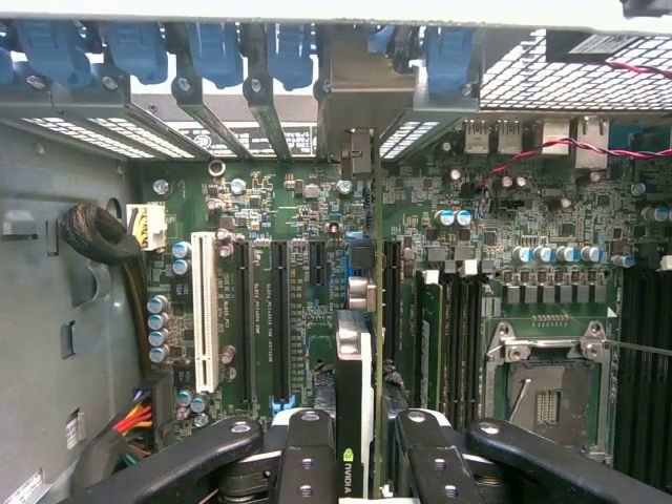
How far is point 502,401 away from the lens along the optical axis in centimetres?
24.2

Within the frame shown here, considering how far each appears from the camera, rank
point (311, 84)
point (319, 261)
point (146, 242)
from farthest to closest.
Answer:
point (319, 261) → point (146, 242) → point (311, 84)

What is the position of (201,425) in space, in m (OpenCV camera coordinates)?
(-0.076, 0.096, 0.234)

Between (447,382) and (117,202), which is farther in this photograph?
(447,382)

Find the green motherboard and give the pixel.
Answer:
(316, 225)

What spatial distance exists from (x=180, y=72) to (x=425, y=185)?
0.490ft

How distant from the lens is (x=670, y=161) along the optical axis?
237mm

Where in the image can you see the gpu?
(357,352)

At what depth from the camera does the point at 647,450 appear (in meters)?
0.25

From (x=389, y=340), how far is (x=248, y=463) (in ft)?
0.50

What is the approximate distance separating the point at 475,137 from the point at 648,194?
115 millimetres

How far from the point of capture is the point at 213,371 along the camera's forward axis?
0.22 meters

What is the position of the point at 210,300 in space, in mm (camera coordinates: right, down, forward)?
(-66, 23, 221)

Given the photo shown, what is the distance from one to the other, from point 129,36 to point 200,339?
0.511 ft

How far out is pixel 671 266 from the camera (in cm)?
22.3

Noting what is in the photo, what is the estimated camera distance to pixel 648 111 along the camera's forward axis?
0.654ft

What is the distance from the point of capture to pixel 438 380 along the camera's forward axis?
8.83 inches

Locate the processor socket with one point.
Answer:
[546,383]

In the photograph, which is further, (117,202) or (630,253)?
(630,253)

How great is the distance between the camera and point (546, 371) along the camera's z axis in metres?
0.24
